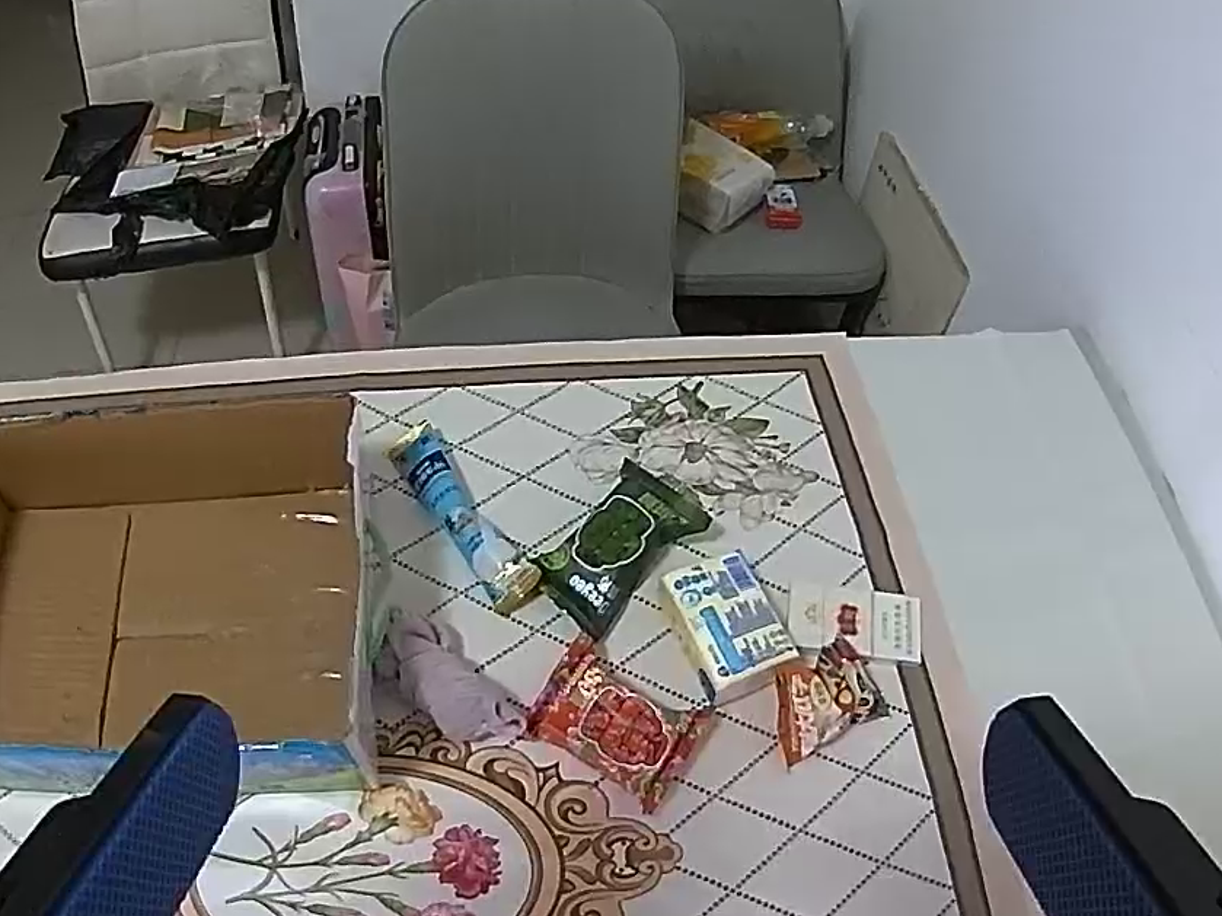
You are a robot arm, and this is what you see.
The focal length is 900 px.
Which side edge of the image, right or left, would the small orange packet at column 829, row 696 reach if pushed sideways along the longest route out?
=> Left.
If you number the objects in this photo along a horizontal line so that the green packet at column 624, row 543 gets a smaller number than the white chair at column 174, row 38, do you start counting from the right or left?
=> Right.
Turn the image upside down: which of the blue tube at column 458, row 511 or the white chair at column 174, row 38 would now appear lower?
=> The white chair.
